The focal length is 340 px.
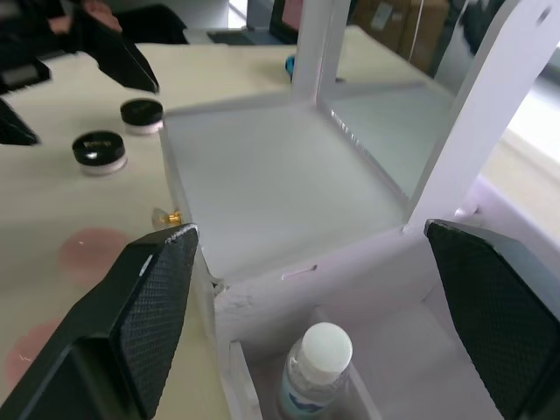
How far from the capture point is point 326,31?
270mm

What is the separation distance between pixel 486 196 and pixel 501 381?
178mm

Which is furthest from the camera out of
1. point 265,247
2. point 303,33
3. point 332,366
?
point 303,33

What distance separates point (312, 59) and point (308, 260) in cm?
18.8

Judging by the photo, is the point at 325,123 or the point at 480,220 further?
the point at 325,123

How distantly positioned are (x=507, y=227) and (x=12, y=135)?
0.955 ft

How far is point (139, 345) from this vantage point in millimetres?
63

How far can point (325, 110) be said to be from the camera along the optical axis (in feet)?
0.940

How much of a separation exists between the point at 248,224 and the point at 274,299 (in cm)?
4.4

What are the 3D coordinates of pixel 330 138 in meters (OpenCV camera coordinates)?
(0.038, -0.052, 0.265)

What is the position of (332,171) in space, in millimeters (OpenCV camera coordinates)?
(36, -24, 236)

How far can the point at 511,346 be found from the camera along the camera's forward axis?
0.217ft

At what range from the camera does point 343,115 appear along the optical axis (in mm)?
281

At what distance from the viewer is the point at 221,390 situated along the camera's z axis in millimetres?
234

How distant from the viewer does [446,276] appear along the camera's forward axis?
0.092 m

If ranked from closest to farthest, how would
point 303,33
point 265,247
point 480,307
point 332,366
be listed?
point 480,307 < point 332,366 < point 265,247 < point 303,33

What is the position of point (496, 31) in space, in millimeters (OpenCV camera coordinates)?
(80, -65, 125)

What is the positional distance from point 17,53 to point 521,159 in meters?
0.592

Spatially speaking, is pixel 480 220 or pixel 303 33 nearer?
pixel 480 220

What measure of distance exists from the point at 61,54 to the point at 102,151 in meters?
0.170

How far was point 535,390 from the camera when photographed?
2.39 inches

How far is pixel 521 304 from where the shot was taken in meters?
0.063

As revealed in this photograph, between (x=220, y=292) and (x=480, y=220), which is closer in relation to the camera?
(x=220, y=292)
